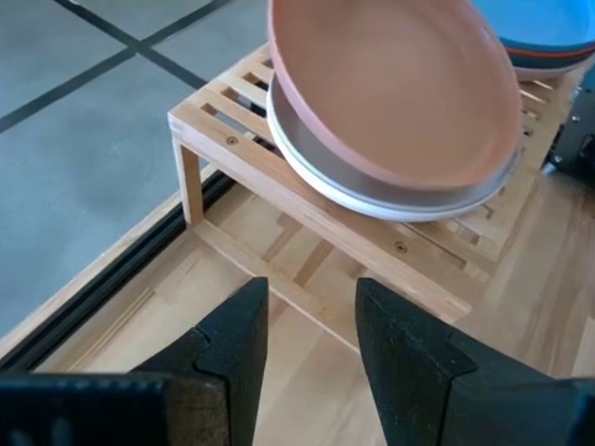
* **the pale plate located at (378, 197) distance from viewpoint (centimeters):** 24.9
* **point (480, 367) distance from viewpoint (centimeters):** 6.3
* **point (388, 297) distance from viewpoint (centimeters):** 9.3
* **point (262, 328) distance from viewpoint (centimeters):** 8.4
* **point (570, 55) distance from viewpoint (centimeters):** 34.5
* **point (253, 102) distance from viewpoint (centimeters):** 32.2
